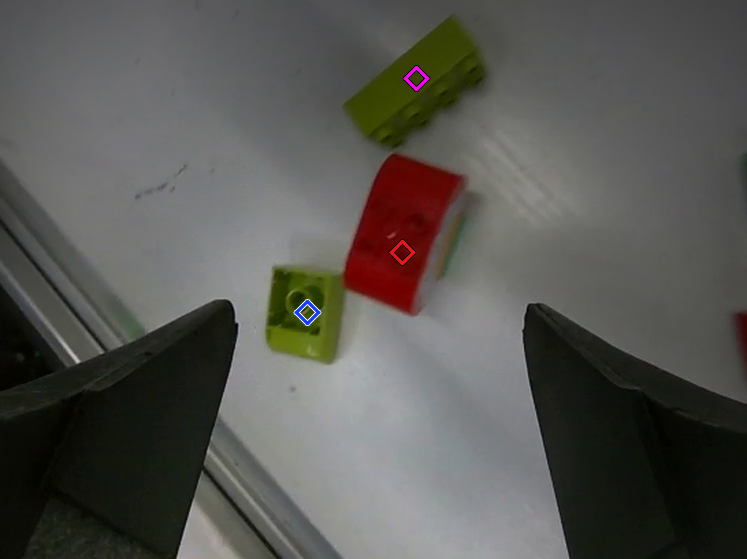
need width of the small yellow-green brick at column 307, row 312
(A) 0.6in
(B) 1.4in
B

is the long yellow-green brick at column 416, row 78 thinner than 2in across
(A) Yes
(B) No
A

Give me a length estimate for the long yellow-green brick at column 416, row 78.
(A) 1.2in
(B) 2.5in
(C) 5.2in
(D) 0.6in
B

